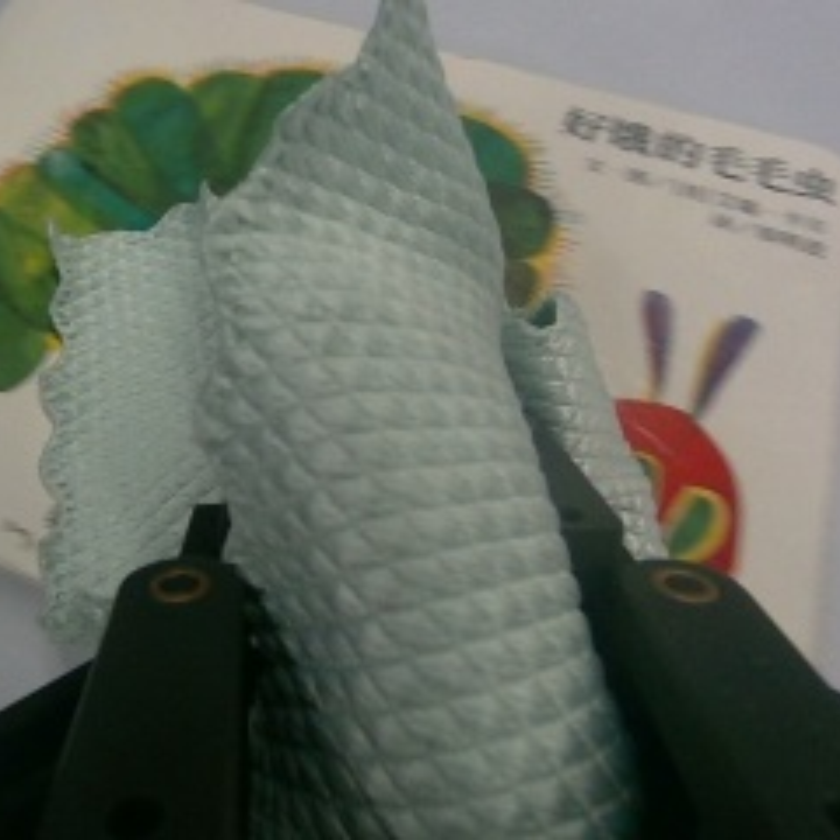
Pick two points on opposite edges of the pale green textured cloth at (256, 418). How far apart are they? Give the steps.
True span ≈ 7.5 cm
Opposite edges: (54, 418), (610, 418)
Span in the image = 610 − 54 = 556 px
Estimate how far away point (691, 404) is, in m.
0.123
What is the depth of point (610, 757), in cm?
6.2
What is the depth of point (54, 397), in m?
0.110
